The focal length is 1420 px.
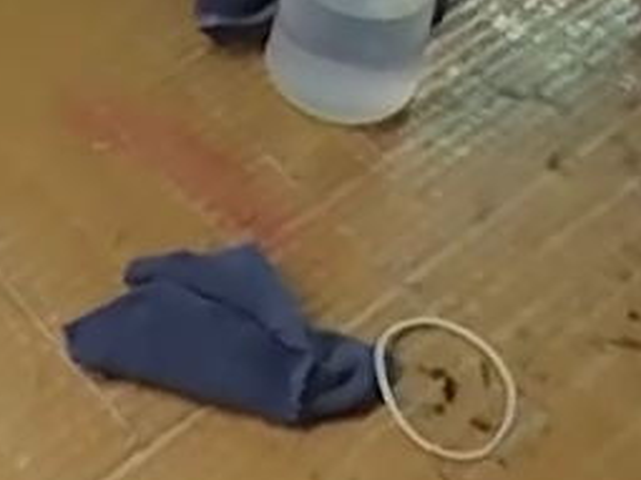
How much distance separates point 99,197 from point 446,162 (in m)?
0.15

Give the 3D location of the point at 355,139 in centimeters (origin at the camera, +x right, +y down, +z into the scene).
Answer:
(1.4, -4.3, 61.3)

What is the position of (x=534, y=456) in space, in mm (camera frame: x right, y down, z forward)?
(74, 76, 534)

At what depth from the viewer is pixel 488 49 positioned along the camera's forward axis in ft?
2.17

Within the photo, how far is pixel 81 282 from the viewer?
544 mm

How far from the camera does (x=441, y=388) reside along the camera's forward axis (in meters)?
0.55

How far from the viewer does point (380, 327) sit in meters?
0.56

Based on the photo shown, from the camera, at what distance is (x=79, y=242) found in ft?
1.83

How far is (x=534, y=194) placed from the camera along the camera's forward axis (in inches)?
23.98

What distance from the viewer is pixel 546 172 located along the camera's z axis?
2.024 feet

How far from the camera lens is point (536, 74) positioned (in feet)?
2.15

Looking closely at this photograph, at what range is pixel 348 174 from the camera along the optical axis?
23.67 inches

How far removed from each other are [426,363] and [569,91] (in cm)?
16.5

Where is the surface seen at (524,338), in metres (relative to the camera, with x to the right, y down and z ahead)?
(0.075, 0.036, 0.565)
